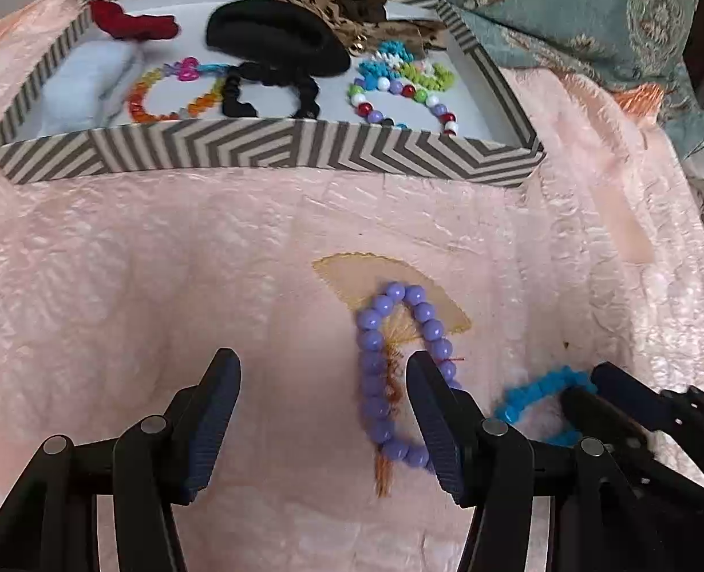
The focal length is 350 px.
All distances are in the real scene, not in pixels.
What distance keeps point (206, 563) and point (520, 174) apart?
254 millimetres

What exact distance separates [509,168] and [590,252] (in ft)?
0.241

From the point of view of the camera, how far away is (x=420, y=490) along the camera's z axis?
0.399 ft

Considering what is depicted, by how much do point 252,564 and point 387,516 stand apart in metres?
0.054

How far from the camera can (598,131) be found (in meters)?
0.284

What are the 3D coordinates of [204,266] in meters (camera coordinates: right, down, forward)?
(-0.063, -0.008, 0.142)

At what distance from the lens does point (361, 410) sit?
0.132 metres

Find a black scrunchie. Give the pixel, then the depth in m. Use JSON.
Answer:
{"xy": [275, 38], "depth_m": 0.187}

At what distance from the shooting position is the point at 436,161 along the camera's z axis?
0.590ft

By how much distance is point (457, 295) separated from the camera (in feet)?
0.541

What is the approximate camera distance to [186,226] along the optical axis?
0.148 m

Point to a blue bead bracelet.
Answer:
[532,399]

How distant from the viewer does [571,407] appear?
142mm

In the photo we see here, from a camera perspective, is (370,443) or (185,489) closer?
(185,489)

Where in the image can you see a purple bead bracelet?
[372, 356]

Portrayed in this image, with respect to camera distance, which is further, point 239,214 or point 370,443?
point 239,214

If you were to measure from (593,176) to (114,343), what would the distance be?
1.162 ft

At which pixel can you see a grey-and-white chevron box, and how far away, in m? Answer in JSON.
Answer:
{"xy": [268, 150], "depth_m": 0.160}

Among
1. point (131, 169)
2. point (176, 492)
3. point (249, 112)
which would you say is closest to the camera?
point (176, 492)

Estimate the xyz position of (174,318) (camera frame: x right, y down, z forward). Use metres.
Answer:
(-0.072, 0.013, 0.130)

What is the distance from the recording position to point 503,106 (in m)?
0.208
